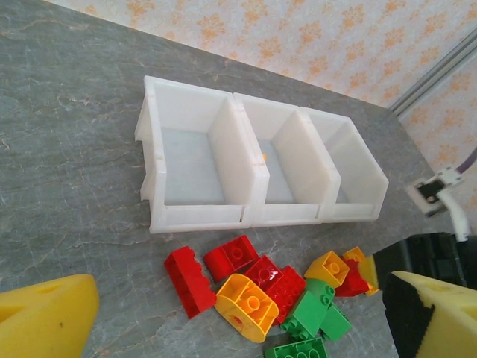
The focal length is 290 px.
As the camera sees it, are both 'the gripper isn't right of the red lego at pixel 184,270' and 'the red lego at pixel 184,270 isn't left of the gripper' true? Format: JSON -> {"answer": "no"}
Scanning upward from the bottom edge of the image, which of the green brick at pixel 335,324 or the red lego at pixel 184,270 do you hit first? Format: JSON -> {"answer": "the green brick"}
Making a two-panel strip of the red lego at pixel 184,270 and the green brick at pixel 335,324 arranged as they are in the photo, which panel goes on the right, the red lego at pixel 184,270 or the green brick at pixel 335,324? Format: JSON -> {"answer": "the green brick"}
